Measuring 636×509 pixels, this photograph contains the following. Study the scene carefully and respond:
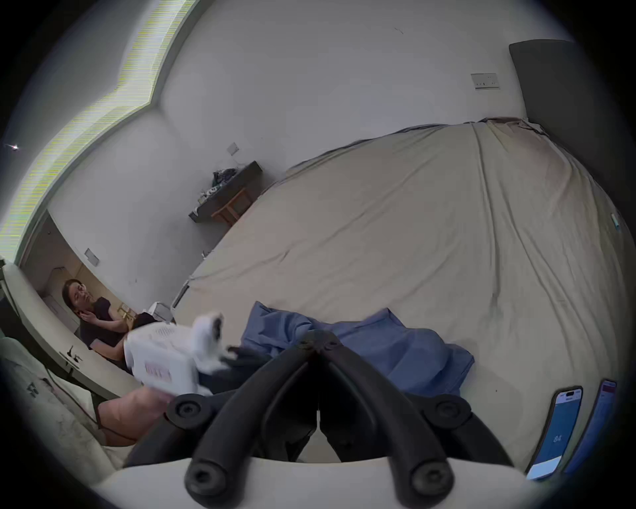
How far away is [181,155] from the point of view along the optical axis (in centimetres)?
176.6

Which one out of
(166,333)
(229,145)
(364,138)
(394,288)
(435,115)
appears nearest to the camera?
(166,333)

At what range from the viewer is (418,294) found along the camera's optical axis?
0.992 feet

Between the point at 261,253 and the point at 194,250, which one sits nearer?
the point at 261,253

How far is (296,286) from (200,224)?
2.192 meters

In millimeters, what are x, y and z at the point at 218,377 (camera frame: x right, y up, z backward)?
(-109, -134, -159)

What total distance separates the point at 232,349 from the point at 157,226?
2313 mm

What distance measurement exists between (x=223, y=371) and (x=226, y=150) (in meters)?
2.153

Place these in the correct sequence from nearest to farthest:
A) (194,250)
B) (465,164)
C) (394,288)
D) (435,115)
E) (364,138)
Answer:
(394,288) → (465,164) → (435,115) → (364,138) → (194,250)

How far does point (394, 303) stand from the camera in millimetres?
317

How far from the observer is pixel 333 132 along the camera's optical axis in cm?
118.3

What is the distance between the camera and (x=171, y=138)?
5.288ft

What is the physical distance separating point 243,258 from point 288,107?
117.9cm

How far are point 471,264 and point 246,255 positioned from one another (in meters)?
0.770

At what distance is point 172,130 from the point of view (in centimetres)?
159.2

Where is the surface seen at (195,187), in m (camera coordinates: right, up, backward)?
(-1.559, 0.868, -1.976)

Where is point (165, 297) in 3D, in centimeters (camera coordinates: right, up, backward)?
(-182.0, -50.5, -173.9)

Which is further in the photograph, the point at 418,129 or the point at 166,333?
the point at 418,129

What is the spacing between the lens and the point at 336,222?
0.593 meters

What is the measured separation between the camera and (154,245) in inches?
64.50

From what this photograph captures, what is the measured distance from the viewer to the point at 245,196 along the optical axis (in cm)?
167.0

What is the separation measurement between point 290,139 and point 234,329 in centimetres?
145.5

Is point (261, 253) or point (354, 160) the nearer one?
point (261, 253)
